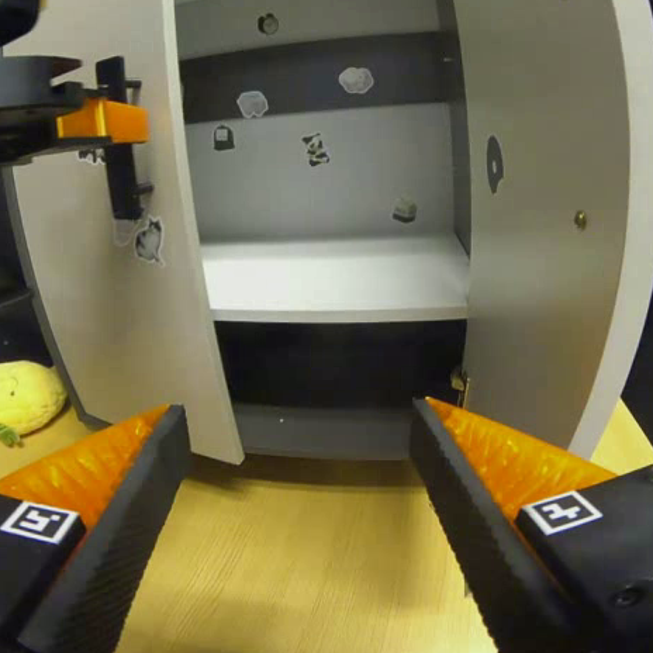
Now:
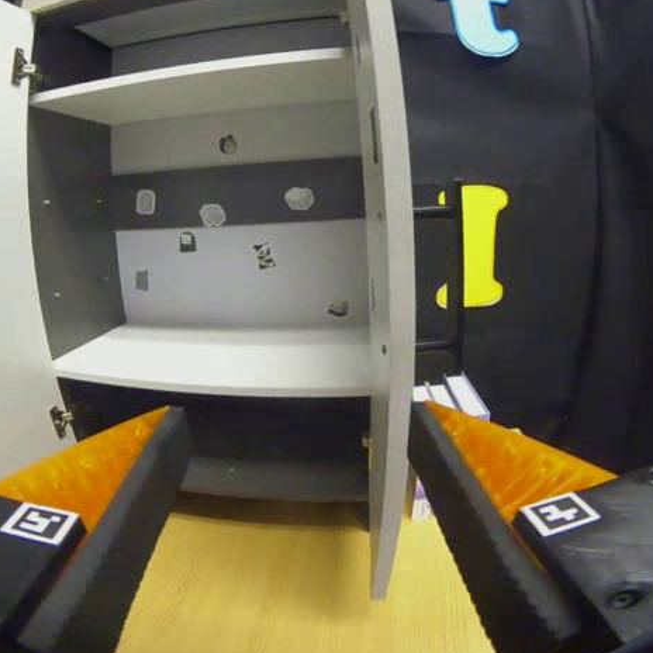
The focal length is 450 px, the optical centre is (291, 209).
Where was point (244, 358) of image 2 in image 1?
[298, 275]
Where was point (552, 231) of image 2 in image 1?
hidden
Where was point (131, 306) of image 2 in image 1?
hidden
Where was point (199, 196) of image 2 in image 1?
[234, 84]
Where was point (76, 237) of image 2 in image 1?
hidden
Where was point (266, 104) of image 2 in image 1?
out of view
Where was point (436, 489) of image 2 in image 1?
on the gripper
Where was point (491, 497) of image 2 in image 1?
on the gripper
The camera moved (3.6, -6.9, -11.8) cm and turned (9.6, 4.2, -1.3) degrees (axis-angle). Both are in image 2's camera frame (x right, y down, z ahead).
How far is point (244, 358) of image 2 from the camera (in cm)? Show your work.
In image 1: (298, 275)
Lens distortion: too large to triangulate
Estimated depth ≈ 59.4 cm
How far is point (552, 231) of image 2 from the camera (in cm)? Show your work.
In image 1: hidden, so can't triangulate
Estimated depth ≈ 76.4 cm
